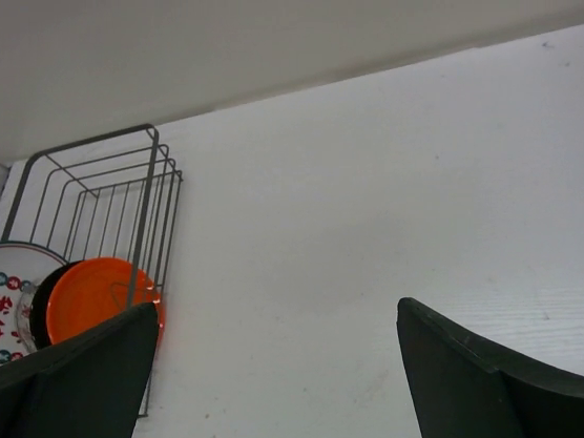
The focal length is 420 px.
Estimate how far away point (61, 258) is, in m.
0.591
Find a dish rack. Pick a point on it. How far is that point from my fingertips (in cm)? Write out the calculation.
Where the fingertips would meet: pixel (276, 308), depth ≈ 14.9 cm
Dish rack: pixel (98, 196), depth ≈ 72.2 cm
Forward = object depth - fingertip depth = 72.2 - 14.9 = 57.3 cm
Right of the fingertips ≈ -33.2 cm
Down from the fingertips ≈ -12.1 cm
Total distance = sqrt(forward^2 + right^2 + down^2) = sqrt(57.3^2 + (-33.2)^2 + (-12.1)^2) = 67.3 cm
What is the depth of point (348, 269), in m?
0.514
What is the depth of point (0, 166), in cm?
88.8
